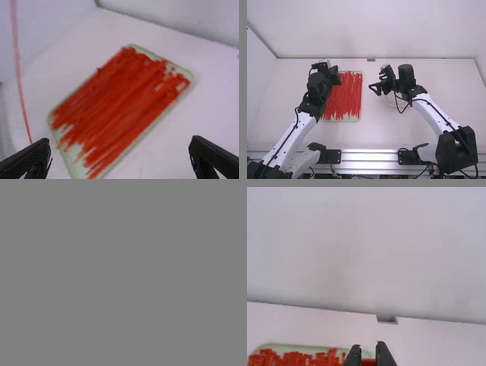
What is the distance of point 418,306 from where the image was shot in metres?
0.580

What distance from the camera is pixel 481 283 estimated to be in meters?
0.553

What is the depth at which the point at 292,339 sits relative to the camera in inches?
16.51

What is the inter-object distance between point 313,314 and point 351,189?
324 mm

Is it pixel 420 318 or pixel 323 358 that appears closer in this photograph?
pixel 323 358

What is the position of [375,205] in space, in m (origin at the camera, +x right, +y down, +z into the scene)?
(0.019, -0.150, 0.397)

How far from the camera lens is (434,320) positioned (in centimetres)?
59.6

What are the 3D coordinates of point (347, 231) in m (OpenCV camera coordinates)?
(-0.042, -0.102, 0.422)

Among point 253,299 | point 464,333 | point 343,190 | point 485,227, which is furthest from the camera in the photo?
point 464,333

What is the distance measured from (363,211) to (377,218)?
0.035 m

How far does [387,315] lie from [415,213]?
0.310 metres

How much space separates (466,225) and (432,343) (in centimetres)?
32.9

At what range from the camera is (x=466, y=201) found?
0.412 m

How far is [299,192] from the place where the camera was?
36.8 cm

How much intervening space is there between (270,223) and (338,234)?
144 mm

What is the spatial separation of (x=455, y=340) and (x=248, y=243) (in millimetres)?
614

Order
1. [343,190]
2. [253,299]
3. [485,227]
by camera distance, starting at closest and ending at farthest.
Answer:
1. [343,190]
2. [485,227]
3. [253,299]

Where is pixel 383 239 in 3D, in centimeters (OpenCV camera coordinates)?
(4.0, -8.9, 44.1)

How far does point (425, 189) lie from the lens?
38.9 centimetres

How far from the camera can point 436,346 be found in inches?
19.91

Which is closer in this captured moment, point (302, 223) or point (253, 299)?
point (302, 223)

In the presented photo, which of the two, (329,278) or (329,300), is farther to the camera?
(329,300)

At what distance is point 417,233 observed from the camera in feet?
1.450
